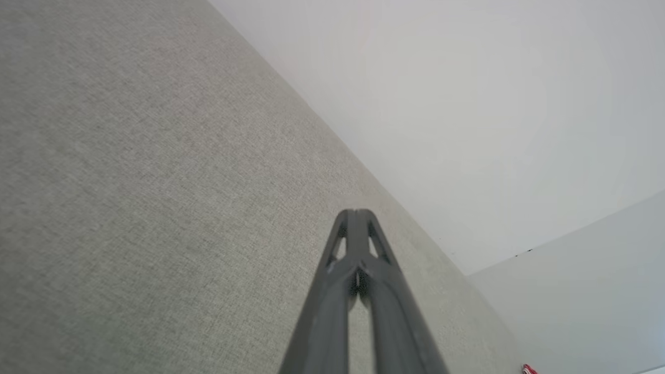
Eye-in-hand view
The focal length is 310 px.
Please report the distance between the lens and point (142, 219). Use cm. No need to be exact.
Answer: 18 cm
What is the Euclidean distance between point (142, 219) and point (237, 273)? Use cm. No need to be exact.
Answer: 6 cm
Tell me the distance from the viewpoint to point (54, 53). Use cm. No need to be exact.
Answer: 20 cm
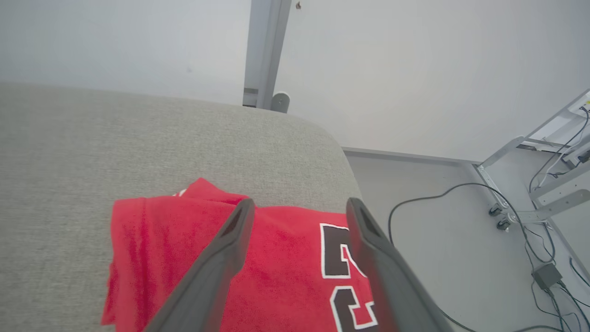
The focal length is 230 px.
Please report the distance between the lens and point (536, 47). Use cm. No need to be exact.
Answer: 57 cm
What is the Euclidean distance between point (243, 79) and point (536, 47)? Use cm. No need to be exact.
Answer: 77 cm
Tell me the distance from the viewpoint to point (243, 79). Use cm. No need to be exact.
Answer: 49 cm
